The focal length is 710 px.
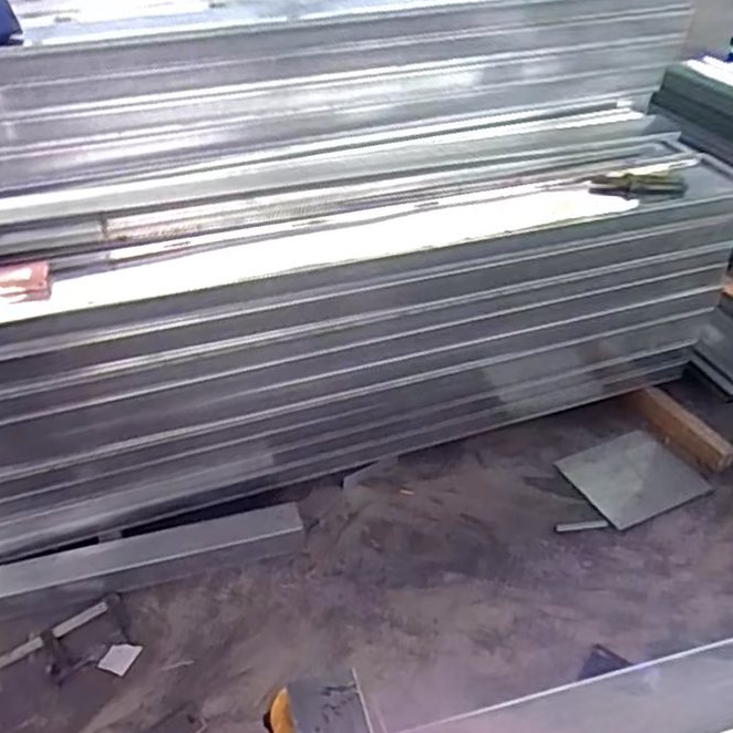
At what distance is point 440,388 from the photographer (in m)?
1.71

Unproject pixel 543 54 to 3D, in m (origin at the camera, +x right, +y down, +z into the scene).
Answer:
(0.437, -0.772, 1.860)

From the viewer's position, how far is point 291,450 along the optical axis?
163.9 centimetres

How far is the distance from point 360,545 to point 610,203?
1.01m

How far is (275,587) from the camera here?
1.54 m

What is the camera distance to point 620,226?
5.399ft

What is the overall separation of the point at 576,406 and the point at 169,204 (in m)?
1.21

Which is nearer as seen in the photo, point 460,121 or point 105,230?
point 105,230

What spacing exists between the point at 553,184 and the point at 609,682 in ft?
5.03

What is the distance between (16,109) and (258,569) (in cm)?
109.6

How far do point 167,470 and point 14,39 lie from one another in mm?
930

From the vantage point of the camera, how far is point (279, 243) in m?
1.61

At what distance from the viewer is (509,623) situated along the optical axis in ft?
4.96

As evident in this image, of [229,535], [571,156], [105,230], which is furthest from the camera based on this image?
[571,156]

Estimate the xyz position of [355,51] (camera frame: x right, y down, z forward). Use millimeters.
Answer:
(-27, -705, 1659)

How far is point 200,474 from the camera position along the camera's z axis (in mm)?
1563

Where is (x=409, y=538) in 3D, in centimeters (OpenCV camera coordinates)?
(10.2, 41.8, 168.8)

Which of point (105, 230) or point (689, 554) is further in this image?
point (689, 554)

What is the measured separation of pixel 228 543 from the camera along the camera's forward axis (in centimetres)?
157.0

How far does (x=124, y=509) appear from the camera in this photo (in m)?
1.52

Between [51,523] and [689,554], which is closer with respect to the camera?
[51,523]

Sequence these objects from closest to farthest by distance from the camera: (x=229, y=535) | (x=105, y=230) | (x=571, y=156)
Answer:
(x=105, y=230) < (x=229, y=535) < (x=571, y=156)

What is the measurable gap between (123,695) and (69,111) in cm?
118.9
